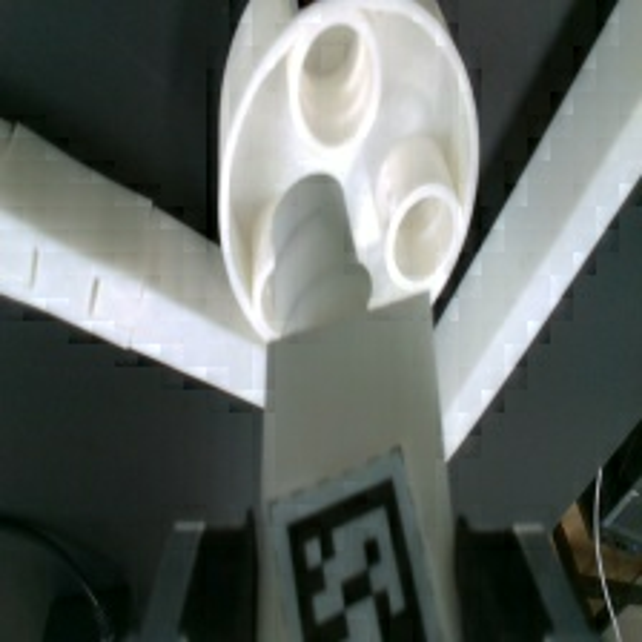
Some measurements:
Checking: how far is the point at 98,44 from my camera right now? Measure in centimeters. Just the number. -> 16.6
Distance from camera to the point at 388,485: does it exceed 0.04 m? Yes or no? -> yes
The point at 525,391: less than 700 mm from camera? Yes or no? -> yes
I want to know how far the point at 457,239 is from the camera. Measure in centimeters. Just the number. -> 19.0
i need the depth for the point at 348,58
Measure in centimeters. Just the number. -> 17.3
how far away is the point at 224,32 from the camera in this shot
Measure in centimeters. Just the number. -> 17.2
